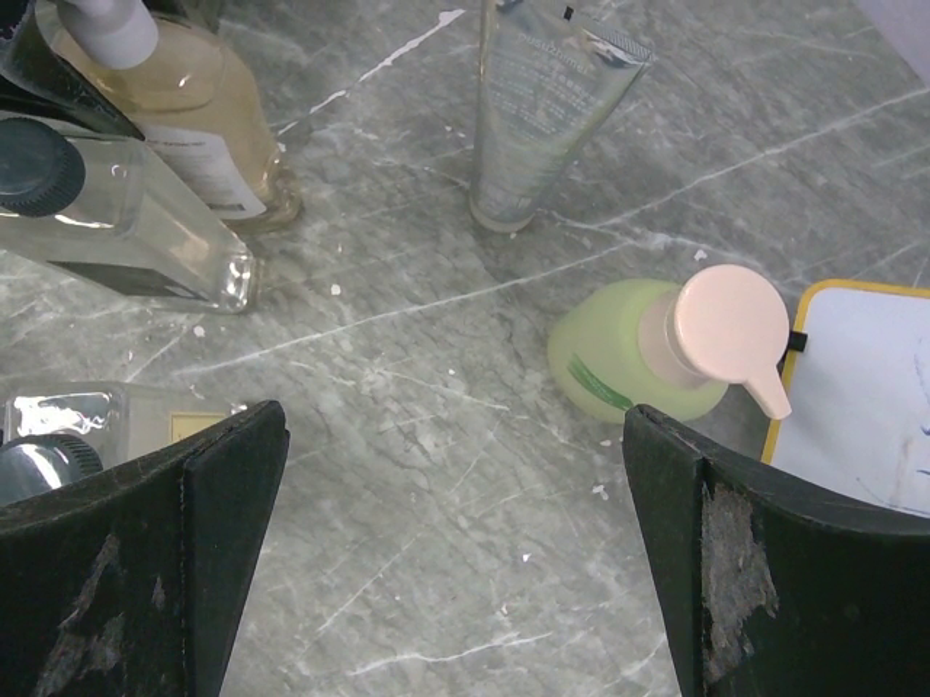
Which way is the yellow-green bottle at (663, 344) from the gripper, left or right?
right
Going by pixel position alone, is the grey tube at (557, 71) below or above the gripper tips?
above
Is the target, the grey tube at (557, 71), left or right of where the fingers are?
right
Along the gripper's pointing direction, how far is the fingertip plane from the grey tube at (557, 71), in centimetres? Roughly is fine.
approx. 17 centimetres
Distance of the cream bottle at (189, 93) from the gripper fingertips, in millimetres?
approx. 208 millimetres
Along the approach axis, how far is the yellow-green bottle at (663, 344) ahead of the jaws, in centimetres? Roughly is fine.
approx. 7 centimetres
